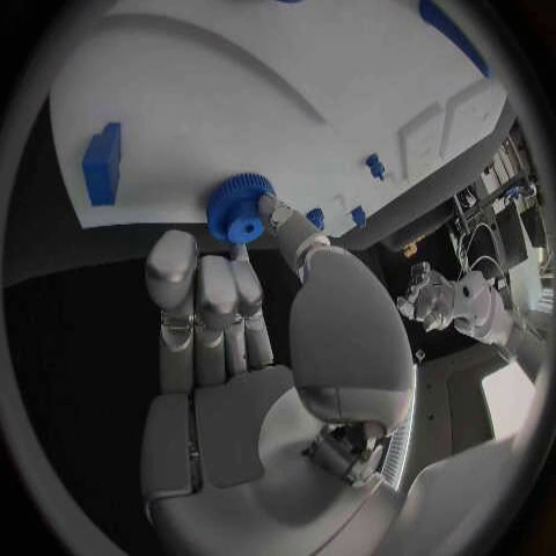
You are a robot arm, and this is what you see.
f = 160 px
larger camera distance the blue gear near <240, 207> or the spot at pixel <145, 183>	blue gear near <240, 207>
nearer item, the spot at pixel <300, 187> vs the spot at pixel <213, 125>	spot at pixel <213, 125>
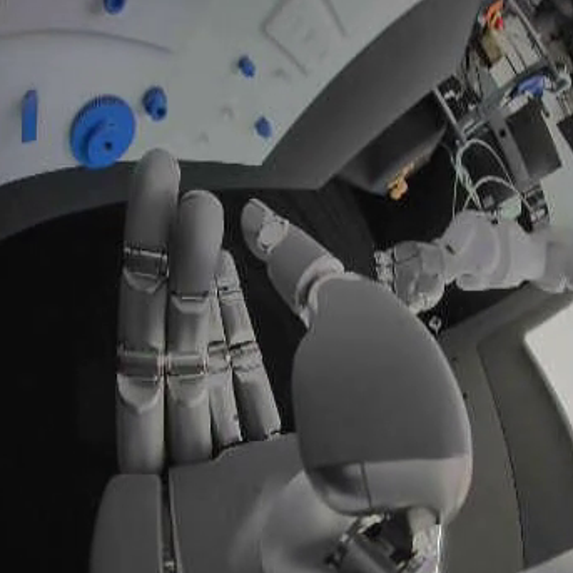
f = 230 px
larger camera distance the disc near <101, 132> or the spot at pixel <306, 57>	spot at pixel <306, 57>
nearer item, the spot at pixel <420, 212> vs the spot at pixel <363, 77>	spot at pixel <363, 77>
